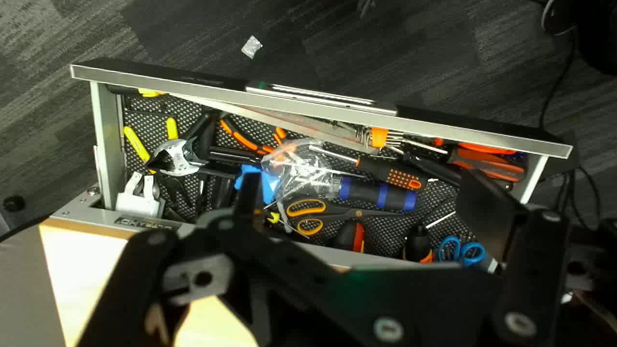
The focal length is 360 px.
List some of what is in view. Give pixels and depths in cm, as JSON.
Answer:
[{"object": "spring clamp", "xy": [179, 156], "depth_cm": 52.6}, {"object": "pulled-out top drawer", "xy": [193, 91], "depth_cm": 45.9}]

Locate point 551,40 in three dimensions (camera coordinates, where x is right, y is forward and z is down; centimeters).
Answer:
(82.4, 120.5, -45.2)

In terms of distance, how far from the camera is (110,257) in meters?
0.499

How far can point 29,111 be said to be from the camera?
1.464 metres

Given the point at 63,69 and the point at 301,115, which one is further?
the point at 63,69

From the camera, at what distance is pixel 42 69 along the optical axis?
138.6 cm

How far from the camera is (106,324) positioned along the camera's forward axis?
0.074 metres

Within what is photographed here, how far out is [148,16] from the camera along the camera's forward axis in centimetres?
126.3

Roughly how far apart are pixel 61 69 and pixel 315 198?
133.7 centimetres

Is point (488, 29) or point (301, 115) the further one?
point (488, 29)

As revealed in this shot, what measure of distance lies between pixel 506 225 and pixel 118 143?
56.1 centimetres

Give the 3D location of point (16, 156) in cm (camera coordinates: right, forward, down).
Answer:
(-126.4, 155.2, -7.4)

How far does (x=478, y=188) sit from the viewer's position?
14.2 cm

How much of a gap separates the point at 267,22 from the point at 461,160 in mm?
949

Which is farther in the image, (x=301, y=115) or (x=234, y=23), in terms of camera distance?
(x=234, y=23)

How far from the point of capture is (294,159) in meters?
0.533

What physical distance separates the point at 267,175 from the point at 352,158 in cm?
13.1

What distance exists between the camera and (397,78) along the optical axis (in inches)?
50.71
